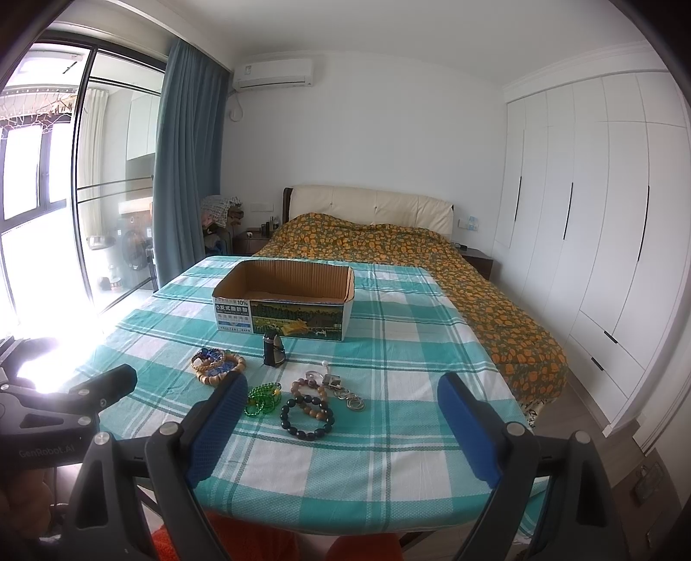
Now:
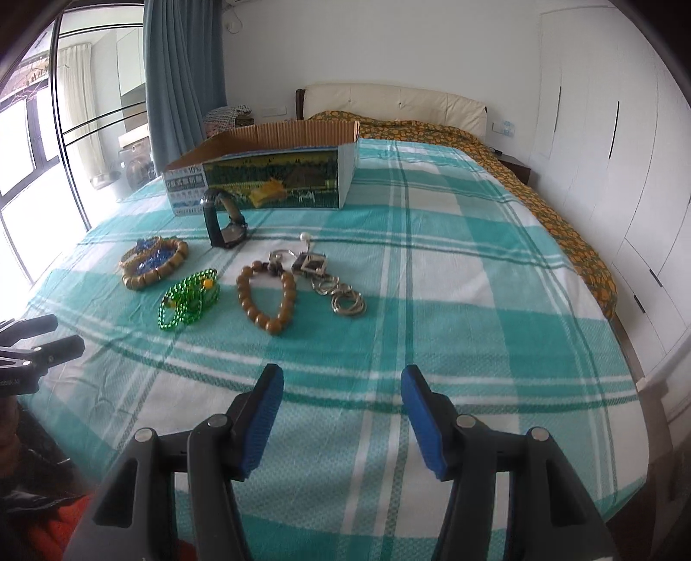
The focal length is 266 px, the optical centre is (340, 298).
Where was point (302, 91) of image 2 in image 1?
[289, 190]
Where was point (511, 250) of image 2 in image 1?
[450, 364]
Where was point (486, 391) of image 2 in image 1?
[427, 441]
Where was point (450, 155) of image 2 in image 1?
[416, 278]
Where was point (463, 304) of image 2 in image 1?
[415, 401]
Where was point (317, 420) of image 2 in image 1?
[349, 456]
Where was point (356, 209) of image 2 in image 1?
[352, 341]
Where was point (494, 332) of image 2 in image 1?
[432, 414]
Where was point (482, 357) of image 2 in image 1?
[424, 426]
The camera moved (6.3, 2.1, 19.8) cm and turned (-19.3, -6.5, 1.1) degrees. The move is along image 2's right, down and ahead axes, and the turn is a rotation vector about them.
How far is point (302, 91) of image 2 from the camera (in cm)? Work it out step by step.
In image 1: (289, 190)
Lens distortion: too large to triangulate
Depth by eye ≈ 187.0 cm
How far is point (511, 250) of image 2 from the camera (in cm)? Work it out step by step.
In image 1: (450, 364)
Lens distortion: too large to triangulate
Depth by eye ≈ 26.4 cm
